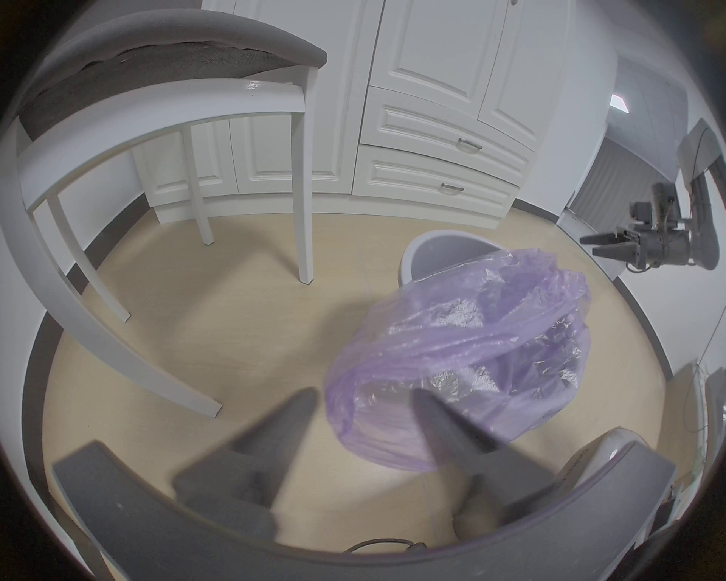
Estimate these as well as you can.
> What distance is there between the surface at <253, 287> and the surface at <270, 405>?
10.6 inches
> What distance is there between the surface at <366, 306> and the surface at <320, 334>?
4.9 inches
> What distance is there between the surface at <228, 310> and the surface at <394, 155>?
26.4 inches
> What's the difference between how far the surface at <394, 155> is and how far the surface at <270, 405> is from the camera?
11.7 inches
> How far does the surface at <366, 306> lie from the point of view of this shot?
17.5 inches
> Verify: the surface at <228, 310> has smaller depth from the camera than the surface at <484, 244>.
No
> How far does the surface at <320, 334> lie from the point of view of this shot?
14.8 inches
